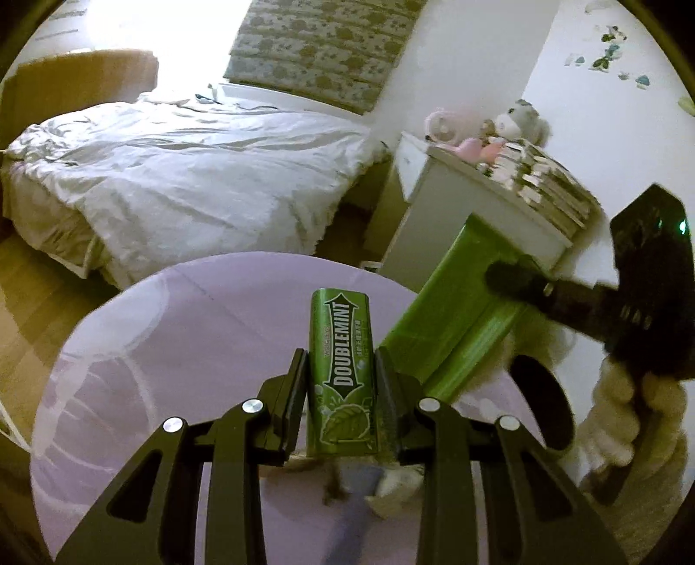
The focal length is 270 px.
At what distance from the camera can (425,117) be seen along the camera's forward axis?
1474mm

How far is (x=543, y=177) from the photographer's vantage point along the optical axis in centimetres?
59.4

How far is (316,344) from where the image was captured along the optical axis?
4.37 inches

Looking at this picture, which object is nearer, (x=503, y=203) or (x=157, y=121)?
(x=503, y=203)

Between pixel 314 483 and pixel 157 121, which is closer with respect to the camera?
pixel 314 483

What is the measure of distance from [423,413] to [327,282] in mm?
280

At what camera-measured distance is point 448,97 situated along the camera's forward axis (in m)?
1.355

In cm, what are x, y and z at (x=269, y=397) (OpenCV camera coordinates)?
(-2.5, 3.6, 8.4)

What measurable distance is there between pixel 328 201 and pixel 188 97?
5.914 feet

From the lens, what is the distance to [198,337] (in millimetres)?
219

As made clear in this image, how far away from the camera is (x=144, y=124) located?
3.539ft

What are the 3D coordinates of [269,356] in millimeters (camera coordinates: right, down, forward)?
(-68, 61, 238)

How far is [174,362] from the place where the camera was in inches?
7.52

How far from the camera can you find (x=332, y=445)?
0.286 feet

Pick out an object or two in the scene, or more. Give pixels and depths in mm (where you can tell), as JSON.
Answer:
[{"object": "gum pack", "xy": [340, 373], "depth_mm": 103}, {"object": "green bag", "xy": [451, 312]}]

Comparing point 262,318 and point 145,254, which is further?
point 145,254

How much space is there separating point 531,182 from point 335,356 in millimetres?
904

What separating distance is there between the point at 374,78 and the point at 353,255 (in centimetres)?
124.8
